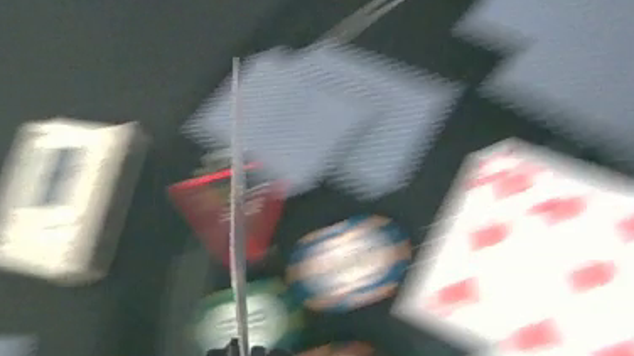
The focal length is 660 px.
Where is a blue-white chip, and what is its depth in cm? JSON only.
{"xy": [346, 265], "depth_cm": 30.0}
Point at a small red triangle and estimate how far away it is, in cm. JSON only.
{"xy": [199, 198], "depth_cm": 35.3}
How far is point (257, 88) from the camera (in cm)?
37.5
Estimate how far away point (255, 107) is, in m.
0.37
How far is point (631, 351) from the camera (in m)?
0.25
